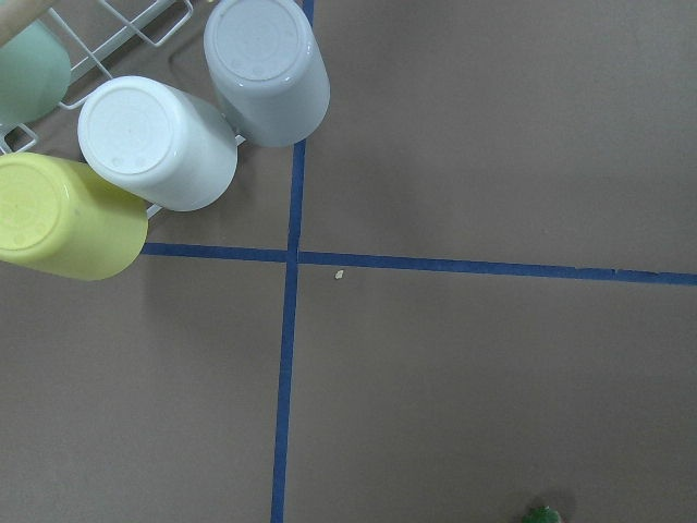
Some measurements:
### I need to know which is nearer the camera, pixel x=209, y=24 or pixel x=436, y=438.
Pixel x=209, y=24.

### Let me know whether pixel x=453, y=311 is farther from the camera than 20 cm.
Yes.

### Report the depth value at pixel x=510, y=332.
About 41.2 cm.

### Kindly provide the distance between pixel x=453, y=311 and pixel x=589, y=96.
About 21.3 cm.

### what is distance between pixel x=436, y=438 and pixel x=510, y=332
About 10.4 cm.

